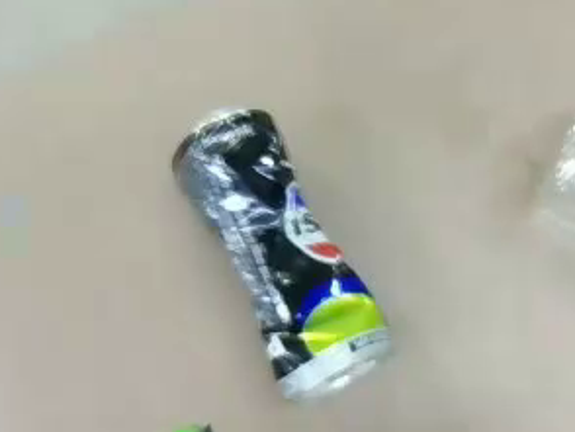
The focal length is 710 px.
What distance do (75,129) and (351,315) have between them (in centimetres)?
20.6

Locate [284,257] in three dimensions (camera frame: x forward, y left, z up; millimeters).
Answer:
(304, 1, -18)

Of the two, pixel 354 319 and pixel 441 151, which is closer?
pixel 354 319

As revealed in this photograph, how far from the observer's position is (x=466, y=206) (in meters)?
0.347

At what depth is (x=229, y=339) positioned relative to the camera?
352 millimetres

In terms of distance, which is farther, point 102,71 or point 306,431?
point 102,71

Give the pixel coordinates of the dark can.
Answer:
[282,259]

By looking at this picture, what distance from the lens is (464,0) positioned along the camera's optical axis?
1.236 feet

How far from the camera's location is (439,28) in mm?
375

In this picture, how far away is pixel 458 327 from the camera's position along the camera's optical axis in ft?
1.091

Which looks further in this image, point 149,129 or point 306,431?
point 149,129

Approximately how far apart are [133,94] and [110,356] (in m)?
0.149

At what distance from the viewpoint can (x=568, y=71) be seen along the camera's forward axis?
355 millimetres

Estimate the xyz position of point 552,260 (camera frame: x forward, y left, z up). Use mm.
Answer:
(332, -130, -22)

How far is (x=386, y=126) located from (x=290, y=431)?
0.163m

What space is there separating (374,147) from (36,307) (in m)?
0.205

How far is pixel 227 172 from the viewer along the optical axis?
31.6cm

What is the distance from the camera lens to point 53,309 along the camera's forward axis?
1.229 feet
